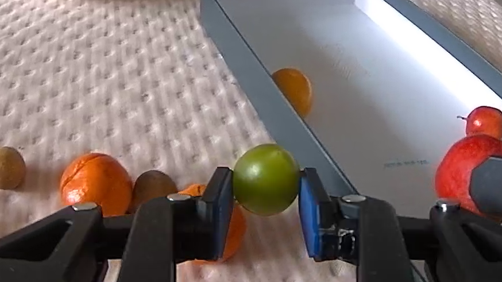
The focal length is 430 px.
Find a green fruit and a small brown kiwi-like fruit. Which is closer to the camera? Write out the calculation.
Green fruit: at (266, 173), depth ~ 14.5 cm
Small brown kiwi-like fruit: at (7, 165), depth ~ 20.2 cm
Depths: 14.5 < 20.2
Answer: green fruit
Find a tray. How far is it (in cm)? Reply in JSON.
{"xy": [393, 79], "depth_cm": 33.8}
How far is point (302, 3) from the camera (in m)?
0.410
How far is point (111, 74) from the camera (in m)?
0.306
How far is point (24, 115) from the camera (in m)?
0.256
